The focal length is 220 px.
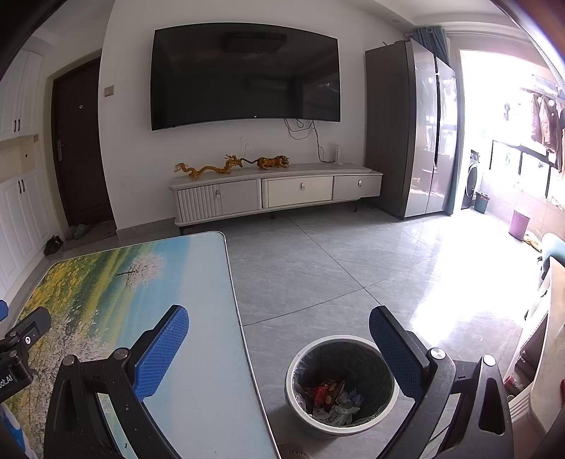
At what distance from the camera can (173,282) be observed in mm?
358

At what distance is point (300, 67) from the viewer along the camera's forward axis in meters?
1.33

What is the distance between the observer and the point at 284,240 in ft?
4.75

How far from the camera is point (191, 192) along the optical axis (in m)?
1.33

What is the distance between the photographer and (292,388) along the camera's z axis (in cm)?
36.8

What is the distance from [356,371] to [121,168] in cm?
188.3

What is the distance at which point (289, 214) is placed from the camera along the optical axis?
72.68 inches

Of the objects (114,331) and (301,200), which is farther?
(301,200)

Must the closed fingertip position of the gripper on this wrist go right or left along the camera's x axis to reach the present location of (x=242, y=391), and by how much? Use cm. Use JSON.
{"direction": "left", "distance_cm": 4.1}

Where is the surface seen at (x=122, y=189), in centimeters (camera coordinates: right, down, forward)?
(-124.7, -45.5, 135.8)

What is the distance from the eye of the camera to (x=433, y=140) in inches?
57.69

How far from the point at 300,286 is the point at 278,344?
0.36 meters

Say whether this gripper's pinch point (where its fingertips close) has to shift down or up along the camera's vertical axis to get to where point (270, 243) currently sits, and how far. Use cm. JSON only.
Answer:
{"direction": "up", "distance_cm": 5.4}

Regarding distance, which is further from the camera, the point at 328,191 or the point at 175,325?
the point at 328,191

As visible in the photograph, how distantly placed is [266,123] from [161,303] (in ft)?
5.40

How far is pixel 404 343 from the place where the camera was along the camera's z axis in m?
0.07

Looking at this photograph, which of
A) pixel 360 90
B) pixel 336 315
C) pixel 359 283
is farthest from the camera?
pixel 360 90

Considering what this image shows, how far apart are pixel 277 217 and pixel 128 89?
1661mm

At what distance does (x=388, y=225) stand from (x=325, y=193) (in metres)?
0.61

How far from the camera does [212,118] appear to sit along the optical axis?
4.401 feet

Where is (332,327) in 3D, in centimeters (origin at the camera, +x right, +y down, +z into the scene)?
(21.6, 32.9, 82.0)

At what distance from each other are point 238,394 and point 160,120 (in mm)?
1656

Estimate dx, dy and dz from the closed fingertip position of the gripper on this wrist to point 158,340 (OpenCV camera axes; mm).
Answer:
(-50, 2, -57)

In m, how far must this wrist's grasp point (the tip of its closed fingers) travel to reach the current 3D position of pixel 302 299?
0.87

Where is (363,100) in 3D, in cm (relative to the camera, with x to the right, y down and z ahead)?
(86.2, -148.2, 172.2)

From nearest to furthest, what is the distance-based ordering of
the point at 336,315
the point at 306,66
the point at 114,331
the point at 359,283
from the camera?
the point at 114,331 → the point at 336,315 → the point at 359,283 → the point at 306,66
